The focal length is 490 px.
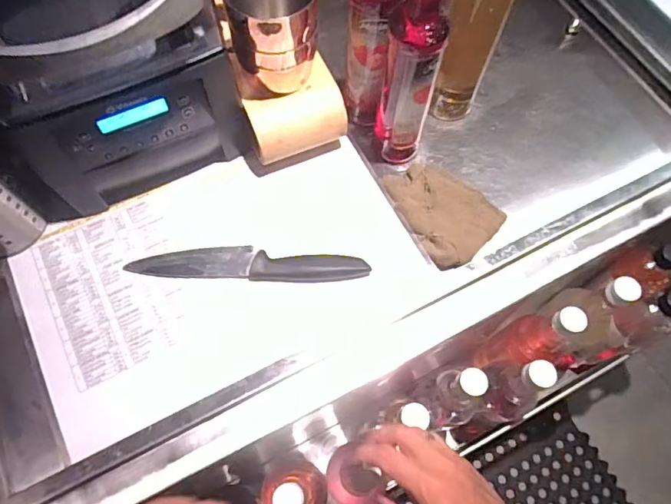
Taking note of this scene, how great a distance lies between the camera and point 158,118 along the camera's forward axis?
49.0 centimetres

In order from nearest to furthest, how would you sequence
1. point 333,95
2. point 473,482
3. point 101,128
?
point 473,482
point 101,128
point 333,95

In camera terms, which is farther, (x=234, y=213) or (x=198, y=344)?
(x=234, y=213)

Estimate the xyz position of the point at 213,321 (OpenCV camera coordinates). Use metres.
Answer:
(-0.127, 0.073, 0.516)

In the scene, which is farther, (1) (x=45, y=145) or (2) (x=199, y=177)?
(2) (x=199, y=177)

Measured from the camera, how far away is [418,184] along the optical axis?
595 mm

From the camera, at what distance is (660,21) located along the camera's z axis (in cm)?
70.3

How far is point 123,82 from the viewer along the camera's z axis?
445 mm

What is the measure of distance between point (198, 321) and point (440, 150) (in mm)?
375

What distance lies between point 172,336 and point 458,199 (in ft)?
1.19

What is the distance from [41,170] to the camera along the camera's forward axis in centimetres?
47.5

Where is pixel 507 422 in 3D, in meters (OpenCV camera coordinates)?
(0.235, 0.233, 0.675)

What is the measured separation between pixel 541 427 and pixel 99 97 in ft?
4.24

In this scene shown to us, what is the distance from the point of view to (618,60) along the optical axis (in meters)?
0.72

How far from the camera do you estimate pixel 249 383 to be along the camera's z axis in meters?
0.49

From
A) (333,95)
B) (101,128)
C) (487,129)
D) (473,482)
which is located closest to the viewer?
(473,482)

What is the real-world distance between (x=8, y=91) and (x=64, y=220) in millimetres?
195

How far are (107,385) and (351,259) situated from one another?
27.6 cm

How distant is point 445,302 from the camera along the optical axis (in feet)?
1.79

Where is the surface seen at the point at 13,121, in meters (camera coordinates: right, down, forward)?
(-0.277, -0.112, 0.425)

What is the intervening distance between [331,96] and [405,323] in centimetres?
26.3

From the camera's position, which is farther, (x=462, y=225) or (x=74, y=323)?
(x=462, y=225)

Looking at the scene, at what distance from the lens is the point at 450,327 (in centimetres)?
53.3
